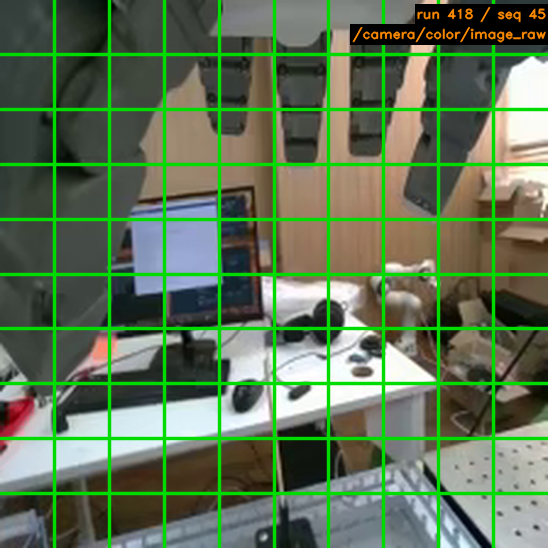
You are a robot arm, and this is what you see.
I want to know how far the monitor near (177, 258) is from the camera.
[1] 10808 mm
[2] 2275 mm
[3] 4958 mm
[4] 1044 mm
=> [4]
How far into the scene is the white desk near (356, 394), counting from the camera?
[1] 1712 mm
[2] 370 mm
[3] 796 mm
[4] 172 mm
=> [3]
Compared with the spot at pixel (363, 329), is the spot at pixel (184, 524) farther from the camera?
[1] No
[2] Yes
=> [1]
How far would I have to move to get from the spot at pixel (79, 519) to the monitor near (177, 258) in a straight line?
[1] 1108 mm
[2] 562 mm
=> [1]
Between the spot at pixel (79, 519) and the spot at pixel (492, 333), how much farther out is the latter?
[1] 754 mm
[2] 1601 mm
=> [1]
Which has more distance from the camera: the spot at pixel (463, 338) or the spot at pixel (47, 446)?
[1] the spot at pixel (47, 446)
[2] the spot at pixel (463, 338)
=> [2]
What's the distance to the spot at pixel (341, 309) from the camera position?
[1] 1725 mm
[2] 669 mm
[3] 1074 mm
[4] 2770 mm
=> [3]
